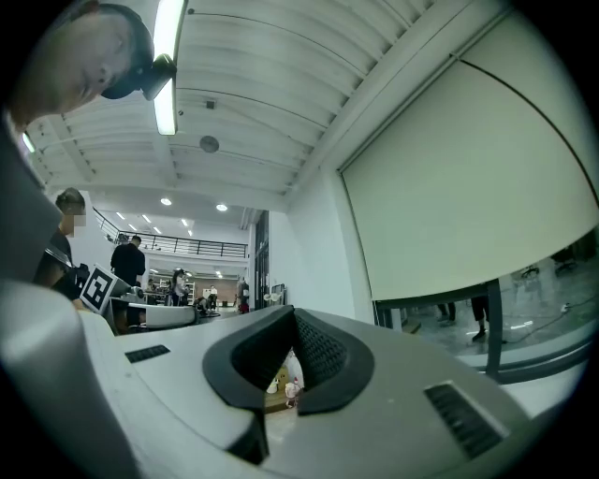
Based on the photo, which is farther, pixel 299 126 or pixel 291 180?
pixel 291 180

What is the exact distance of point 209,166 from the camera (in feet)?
5.178

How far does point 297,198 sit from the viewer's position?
2.023m

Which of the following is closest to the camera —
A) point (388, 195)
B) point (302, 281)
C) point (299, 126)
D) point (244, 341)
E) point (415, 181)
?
point (244, 341)

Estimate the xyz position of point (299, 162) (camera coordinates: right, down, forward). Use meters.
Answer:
(0.024, -1.003, 1.673)

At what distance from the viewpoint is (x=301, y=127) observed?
1.240 m

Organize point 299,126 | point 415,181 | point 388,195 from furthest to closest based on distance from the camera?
point 299,126
point 388,195
point 415,181

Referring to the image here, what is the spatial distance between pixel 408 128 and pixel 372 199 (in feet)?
2.114

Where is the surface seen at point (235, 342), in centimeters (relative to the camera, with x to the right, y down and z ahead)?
(-3.1, 5.1, 5.8)

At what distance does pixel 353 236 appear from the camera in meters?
1.198

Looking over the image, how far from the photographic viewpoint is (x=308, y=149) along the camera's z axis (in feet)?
4.896

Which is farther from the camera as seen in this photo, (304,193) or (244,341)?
(304,193)

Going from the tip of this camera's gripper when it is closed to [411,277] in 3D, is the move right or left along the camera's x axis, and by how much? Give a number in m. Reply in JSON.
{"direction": "right", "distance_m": 0.748}

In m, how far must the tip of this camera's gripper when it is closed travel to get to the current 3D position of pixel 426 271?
0.985

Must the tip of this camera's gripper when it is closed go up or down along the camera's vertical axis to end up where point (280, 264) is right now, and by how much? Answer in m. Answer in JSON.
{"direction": "down", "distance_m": 0.362}

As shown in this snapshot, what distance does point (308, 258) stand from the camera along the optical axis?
161.1 cm

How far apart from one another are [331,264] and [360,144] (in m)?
1.182

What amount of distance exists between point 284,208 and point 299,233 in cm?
61.5

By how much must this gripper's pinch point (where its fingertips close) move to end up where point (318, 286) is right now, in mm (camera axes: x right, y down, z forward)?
(224, 413, 1278)

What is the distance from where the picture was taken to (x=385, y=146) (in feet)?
3.113

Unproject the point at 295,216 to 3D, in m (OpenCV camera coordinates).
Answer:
(-0.028, -0.352, 2.038)

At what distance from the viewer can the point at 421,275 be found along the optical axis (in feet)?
2.292

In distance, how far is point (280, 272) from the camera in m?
2.419

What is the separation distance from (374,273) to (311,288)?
70.9 centimetres

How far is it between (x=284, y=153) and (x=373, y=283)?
1.659 m

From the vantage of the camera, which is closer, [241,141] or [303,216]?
[241,141]

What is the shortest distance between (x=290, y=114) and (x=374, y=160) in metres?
0.905
